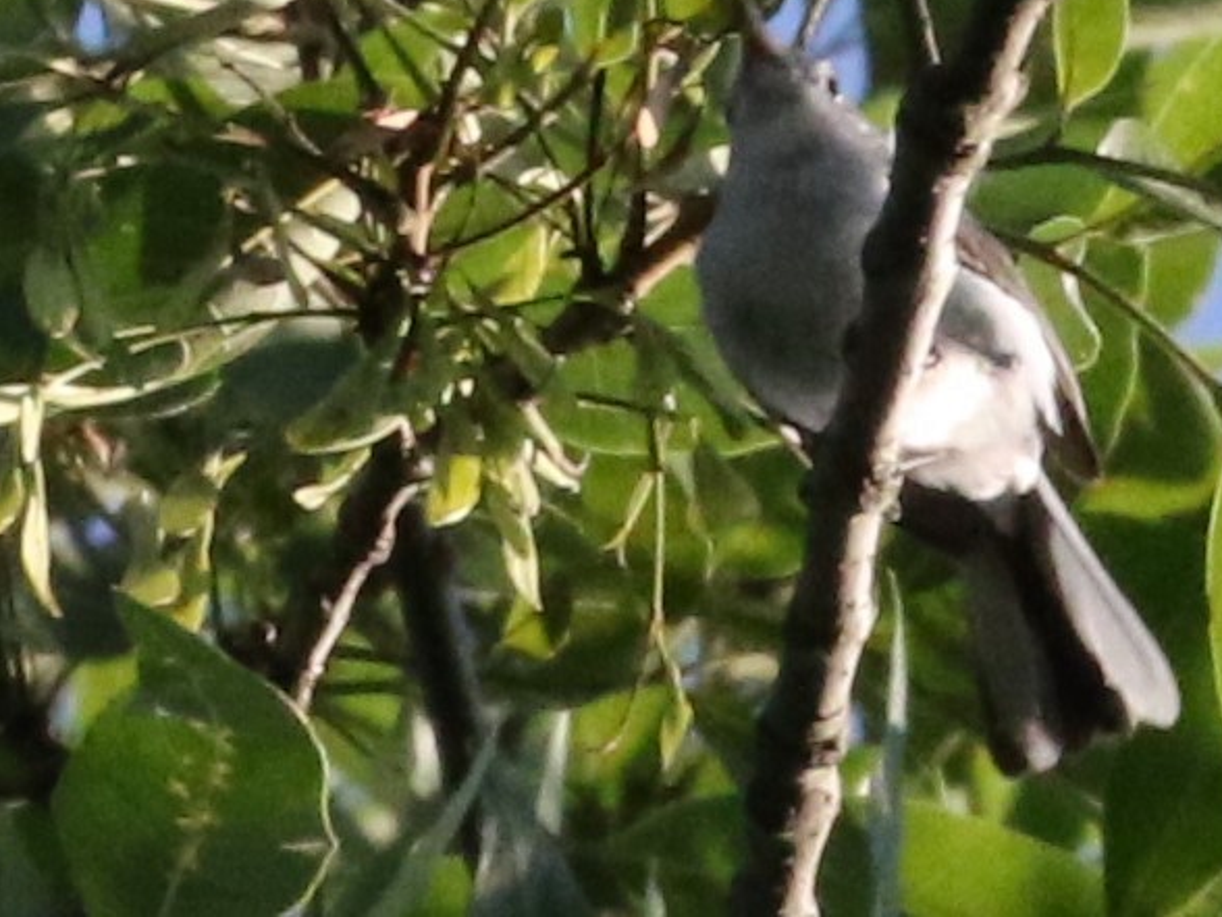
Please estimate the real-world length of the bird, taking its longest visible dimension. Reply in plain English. Best guess, 10.0 cm.
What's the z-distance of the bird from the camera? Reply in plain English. The bird sits about 62.1 cm away.
